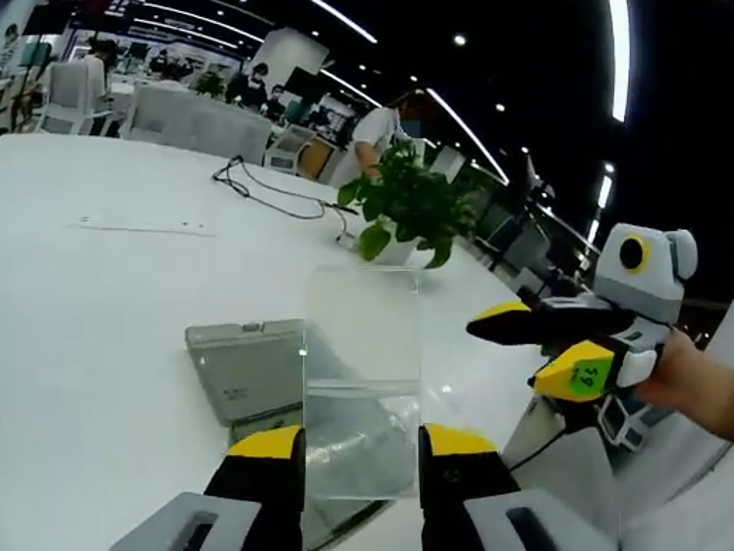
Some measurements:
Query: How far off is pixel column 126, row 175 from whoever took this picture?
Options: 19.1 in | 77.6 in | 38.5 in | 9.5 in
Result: 19.1 in
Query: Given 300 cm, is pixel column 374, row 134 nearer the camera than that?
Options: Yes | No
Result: Yes
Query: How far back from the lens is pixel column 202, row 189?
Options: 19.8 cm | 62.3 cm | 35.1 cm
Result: 62.3 cm
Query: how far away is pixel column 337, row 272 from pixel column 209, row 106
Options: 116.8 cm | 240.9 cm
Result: 116.8 cm
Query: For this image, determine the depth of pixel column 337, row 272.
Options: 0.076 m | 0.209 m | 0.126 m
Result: 0.126 m
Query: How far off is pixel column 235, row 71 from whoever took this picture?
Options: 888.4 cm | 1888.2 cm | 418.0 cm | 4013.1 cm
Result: 418.0 cm
